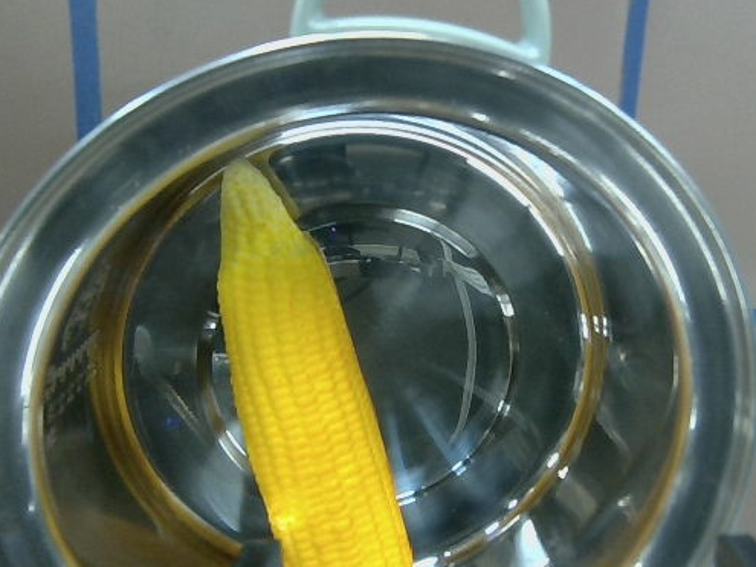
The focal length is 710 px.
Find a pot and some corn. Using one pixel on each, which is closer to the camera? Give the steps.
Pot: at (541, 286), depth ≈ 27.9 cm
Corn: at (316, 451), depth ≈ 23.8 cm
Depths: 23.8 < 27.9
Closer to the camera: corn
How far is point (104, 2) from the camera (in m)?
0.273
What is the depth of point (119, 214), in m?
0.177
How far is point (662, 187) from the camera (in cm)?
19.9
